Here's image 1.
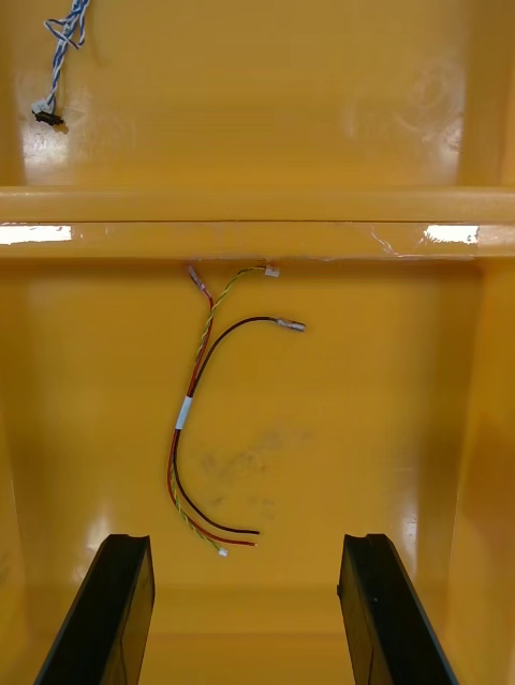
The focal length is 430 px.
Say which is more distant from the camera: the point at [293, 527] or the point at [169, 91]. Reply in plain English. Between the point at [169, 91] and the point at [293, 527], the one that lies farther from the camera is the point at [293, 527].
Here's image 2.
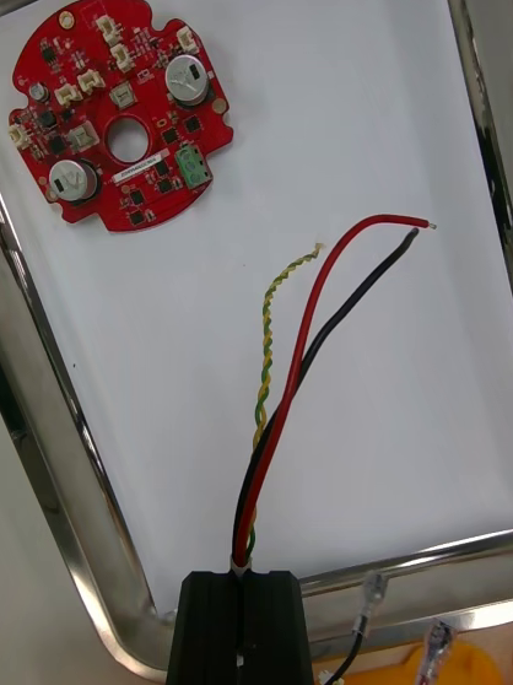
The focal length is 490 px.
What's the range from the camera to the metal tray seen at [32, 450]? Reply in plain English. In camera coordinates, the metal tray seen at [32, 450] has a depth of 21.3 cm.
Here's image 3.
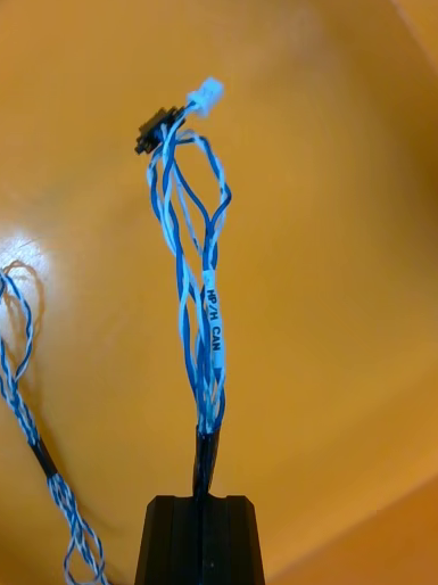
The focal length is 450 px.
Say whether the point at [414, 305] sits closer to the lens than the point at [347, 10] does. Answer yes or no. no
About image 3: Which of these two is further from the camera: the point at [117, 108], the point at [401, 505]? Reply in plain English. Given the point at [117, 108] and the point at [401, 505], the farther one from the lens is the point at [401, 505].
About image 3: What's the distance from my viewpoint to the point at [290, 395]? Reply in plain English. From the lens, the point at [290, 395] is about 19.7 cm away.
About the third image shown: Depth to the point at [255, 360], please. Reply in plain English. Measured from the camera, the point at [255, 360] is 19.2 cm away.
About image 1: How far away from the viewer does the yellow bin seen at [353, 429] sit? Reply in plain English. From the lens, the yellow bin seen at [353, 429] is about 27.5 cm away.
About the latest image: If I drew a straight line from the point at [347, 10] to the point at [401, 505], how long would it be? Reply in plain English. The point at [401, 505] lies at a distance from the point at [347, 10] of about 20.9 cm.
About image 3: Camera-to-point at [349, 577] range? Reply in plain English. The camera sees the point at [349, 577] at a depth of 20.2 cm.
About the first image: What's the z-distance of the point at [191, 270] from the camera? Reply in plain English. Looking through the camera, the point at [191, 270] is about 25.0 cm away.
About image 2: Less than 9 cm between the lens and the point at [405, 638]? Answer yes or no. no
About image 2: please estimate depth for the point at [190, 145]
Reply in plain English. As far as I can tell, the point at [190, 145] is 20.8 cm from the camera.
